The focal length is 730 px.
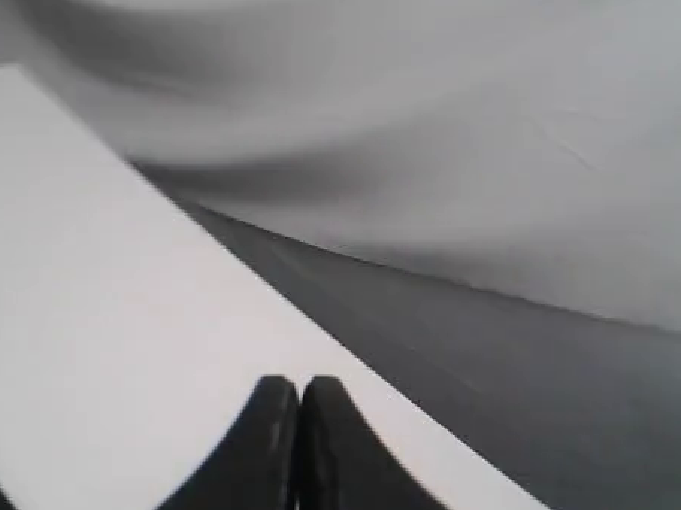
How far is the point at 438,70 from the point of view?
2.511 ft

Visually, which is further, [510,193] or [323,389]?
[510,193]

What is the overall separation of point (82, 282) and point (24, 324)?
79mm

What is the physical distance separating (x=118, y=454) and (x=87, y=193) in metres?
0.373

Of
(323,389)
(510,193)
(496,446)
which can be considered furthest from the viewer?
(496,446)

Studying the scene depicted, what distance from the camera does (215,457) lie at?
0.288 ft

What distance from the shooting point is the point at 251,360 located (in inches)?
28.16

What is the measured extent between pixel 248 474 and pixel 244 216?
0.944m

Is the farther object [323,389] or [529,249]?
[529,249]

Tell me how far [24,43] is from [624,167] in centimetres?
85.9

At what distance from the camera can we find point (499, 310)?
0.902 m

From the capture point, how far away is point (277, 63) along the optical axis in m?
0.857

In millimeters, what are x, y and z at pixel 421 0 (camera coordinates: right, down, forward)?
(79, -250, 735)

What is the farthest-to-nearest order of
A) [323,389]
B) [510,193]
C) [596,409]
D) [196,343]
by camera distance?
[596,409], [510,193], [196,343], [323,389]

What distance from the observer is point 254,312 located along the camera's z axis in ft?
2.524

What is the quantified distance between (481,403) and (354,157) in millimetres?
369

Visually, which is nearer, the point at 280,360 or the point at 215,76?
the point at 280,360

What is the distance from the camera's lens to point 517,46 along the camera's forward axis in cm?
71.3

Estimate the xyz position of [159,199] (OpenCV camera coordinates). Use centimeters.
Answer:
(-22.2, -6.9, 88.7)

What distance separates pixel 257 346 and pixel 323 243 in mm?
268

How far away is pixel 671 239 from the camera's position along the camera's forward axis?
73.3 centimetres

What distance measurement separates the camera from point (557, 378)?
2.943ft

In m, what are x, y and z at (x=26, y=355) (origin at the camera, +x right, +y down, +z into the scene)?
(-0.285, 0.091, 0.652)
